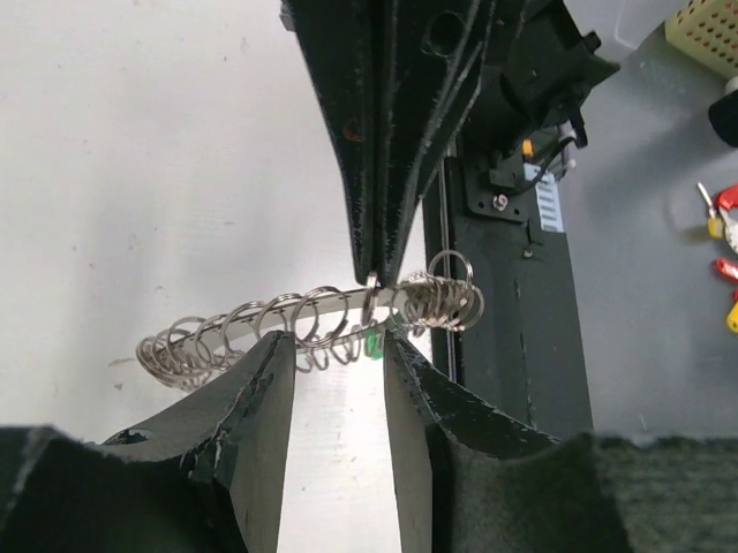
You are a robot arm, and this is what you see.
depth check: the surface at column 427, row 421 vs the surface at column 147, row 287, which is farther the surface at column 147, row 287
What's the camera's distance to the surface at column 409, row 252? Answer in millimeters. approx. 434 mm
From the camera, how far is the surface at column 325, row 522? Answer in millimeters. approx. 340 mm
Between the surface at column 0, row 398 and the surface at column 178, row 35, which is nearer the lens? the surface at column 0, row 398
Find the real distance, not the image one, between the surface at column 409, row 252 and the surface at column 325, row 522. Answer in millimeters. approx. 221 mm
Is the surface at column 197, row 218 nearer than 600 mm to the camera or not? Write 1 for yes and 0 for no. 1
